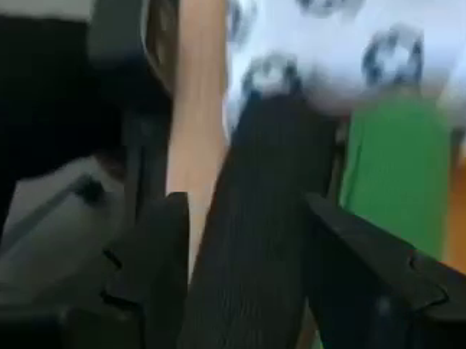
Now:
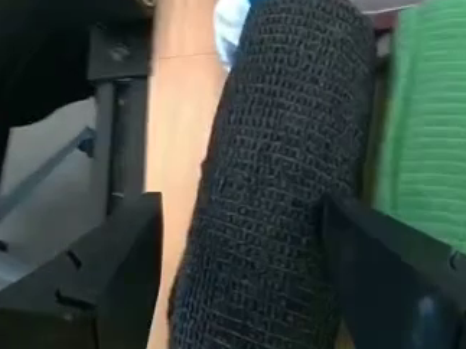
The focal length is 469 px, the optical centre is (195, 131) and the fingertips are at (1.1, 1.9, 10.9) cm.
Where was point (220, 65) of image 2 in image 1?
[223, 141]
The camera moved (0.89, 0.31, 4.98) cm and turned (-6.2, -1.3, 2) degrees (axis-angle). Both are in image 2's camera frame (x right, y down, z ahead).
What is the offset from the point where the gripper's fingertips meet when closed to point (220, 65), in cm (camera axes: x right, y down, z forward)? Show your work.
In image 1: (223, 141)
Lens distortion: small
With the camera's turn undone = (223, 141) rotated by (6.2, 1.3, -2) degrees = (233, 89)
Disparity in y = 89 - 65 = 24 px
Pixels from centre = 89 - 131 = -42 px
Depth = (focal length * move down - pixels from centre * move ahead) / disparity = (469 * 0.31 - (-42) * 4.98) / 24 = (145.39 - (-209.16)) / 24 = 354.55 / 24 = 14.8 cm
Right of the camera = (x - centre x) * depth / focal length = (220 - 195) * 14.8 / 469 = 0.8 cm
Down from the camera = (y - centre y) * depth / focal length = (65 - 131) * 14.8 / 469 = -2.1 cm
From the fingertips = (right, down, depth) - fingertips = (0.8, -2.1, 14.8) - (1.1, 1.9, 10.9) = (-0.3, -4.0, 3.9) cm
Is that point where the fingertips would close? no
